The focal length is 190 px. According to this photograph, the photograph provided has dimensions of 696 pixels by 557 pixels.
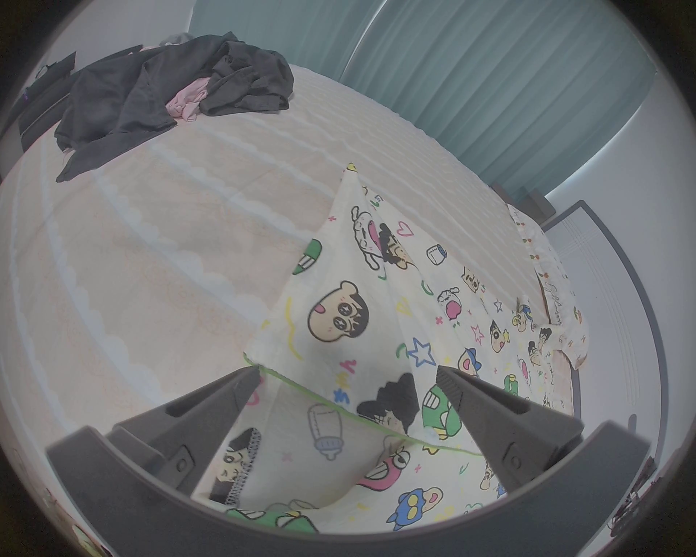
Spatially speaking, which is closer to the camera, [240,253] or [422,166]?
[240,253]

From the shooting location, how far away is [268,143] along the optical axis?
8.20 inches

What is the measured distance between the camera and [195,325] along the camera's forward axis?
9.5cm

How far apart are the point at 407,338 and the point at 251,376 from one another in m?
0.122

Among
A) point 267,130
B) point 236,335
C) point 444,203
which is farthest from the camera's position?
point 444,203

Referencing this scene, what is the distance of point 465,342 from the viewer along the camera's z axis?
0.181 metres

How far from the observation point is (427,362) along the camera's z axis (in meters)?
0.150

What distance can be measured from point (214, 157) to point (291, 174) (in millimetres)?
95

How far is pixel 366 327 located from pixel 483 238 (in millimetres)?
394

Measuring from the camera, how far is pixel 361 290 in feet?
0.496

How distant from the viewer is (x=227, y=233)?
0.132 metres

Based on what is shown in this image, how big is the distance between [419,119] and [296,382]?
145.0cm

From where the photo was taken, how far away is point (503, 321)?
24.5 centimetres

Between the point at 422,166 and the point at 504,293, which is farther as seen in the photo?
the point at 422,166

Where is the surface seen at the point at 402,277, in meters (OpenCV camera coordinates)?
(0.056, -0.001, 0.184)

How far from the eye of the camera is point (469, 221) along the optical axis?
0.372 meters

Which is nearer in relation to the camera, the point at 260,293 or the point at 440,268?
the point at 260,293

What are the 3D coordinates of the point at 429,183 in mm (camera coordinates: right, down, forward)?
(181, -209, 363)

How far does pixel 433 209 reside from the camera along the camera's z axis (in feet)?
0.999

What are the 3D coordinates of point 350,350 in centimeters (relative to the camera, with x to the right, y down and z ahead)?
(0.3, 5.2, 12.9)

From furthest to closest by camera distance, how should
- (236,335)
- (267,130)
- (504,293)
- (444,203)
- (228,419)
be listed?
(444,203), (504,293), (267,130), (236,335), (228,419)

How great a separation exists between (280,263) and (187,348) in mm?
86

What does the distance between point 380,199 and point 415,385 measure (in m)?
0.216
